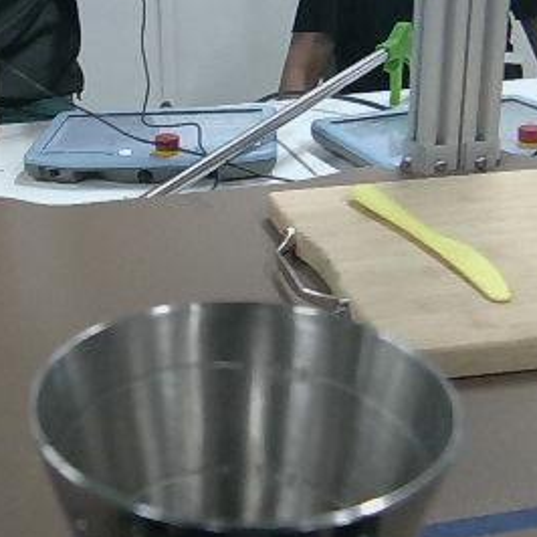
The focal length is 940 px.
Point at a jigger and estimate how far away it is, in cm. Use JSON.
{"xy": [245, 455], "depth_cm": 16.2}
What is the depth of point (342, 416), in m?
0.155
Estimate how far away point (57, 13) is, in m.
1.619
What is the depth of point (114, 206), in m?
0.691
